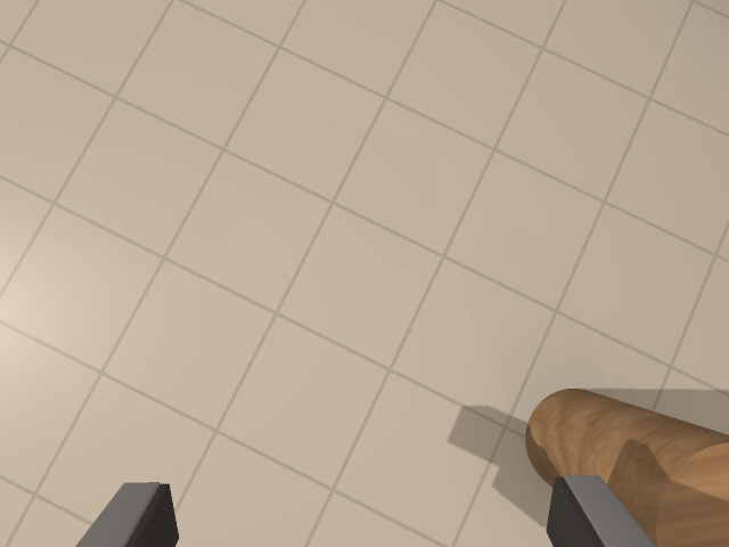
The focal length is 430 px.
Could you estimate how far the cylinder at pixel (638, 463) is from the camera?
11.1 cm.
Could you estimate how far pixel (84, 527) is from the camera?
16.8 cm.
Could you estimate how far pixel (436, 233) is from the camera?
18.3 cm.
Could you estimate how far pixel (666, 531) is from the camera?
9.9 cm.
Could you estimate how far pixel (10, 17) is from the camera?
18.9 cm.
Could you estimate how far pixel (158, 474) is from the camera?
17.1 cm.
